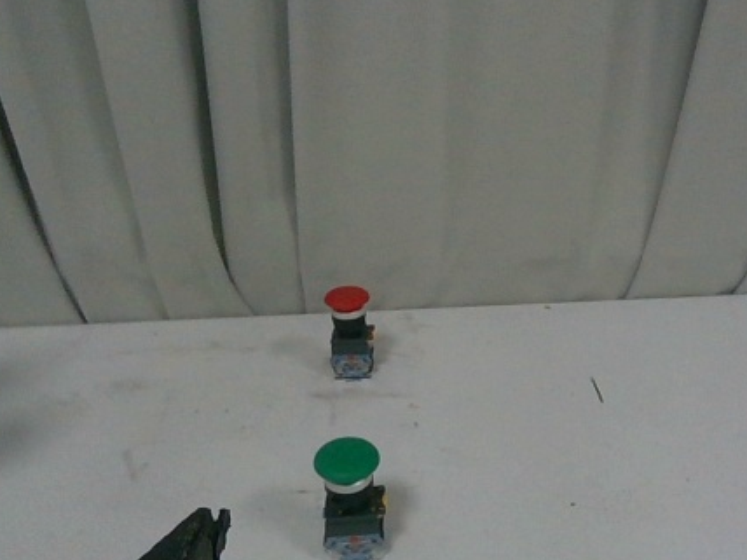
Looking down the gripper's axis, how far ahead of the tips is the green button at <349, 494>?
A: 237mm
B: 422mm
C: 1340mm
D: 752mm
Answer: A
The green button at <349, 494> sideways from the fingers: how far?
A: 51mm to the left
B: 51mm to the right
Answer: A
